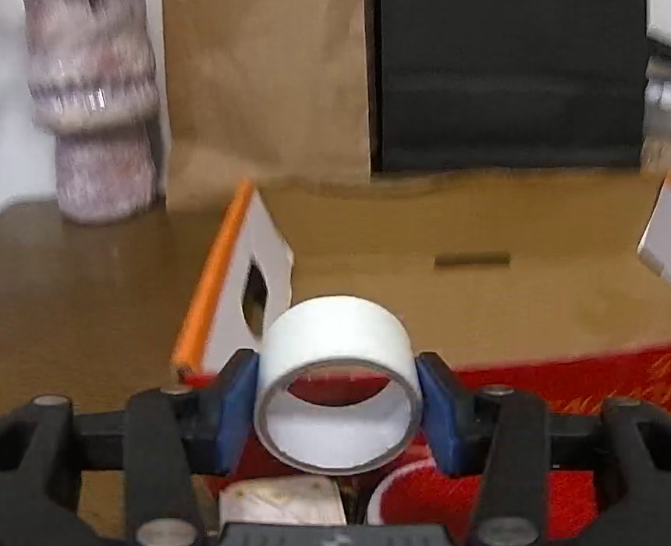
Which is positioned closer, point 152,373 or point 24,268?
point 152,373

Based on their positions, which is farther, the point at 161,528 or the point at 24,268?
the point at 24,268

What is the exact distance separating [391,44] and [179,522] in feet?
1.55

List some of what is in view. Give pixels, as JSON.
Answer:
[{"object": "white tape roll", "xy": [339, 387]}]

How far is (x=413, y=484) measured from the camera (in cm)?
21.1

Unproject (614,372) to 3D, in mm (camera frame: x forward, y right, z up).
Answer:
(207, 108, -41)

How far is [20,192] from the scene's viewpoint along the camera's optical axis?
65.5 centimetres

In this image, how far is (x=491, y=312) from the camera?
0.37 meters

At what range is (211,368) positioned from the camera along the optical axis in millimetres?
222

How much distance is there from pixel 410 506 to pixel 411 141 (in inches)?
14.52

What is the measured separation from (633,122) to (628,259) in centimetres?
15.3

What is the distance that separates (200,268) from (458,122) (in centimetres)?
25.6

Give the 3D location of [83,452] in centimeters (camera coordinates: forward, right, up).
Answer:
(9.6, -4.6, -3.3)

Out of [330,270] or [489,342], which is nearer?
[489,342]

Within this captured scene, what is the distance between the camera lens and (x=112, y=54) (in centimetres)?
47.9

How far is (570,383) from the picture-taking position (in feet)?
0.68

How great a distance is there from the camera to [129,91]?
504 mm

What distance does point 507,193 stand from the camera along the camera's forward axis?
1.354ft
